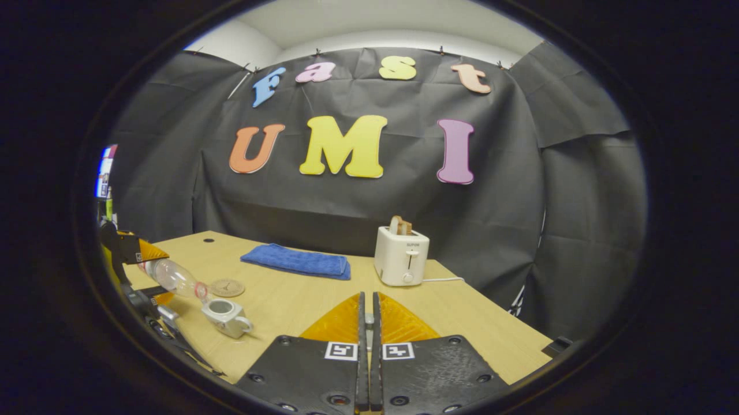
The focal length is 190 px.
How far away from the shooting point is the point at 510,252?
63.1 cm

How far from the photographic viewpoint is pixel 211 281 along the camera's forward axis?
0.331 m

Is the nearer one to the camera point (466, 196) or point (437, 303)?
point (437, 303)

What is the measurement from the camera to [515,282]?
64.2cm

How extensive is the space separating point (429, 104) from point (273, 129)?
70.2 cm

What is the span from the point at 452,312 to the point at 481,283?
1.469 feet

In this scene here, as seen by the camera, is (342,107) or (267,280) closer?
(267,280)

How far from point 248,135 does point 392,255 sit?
911 mm

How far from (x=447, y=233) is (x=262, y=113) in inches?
42.97

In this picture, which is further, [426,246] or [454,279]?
[454,279]

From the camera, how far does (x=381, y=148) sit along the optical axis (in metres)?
0.657

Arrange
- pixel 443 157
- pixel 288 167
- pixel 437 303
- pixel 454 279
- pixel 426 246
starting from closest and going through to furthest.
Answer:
pixel 437 303 < pixel 426 246 < pixel 454 279 < pixel 443 157 < pixel 288 167

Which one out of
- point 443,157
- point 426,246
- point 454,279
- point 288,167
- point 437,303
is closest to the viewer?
point 437,303

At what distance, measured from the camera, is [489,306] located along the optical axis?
0.360m

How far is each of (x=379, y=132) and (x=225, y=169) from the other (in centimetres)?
75.7

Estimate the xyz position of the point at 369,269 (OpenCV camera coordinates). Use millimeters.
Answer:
(15, 165, 610)

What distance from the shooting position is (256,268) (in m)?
0.479

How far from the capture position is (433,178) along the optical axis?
2.110 feet

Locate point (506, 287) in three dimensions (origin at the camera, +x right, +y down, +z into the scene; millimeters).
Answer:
(652, 327, 654)

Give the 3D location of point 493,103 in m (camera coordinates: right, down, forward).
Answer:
(0.561, -0.604, 0.522)

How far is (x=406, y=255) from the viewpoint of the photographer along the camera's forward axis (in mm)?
478

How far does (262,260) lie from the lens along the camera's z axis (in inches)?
20.19

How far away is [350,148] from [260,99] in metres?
0.701
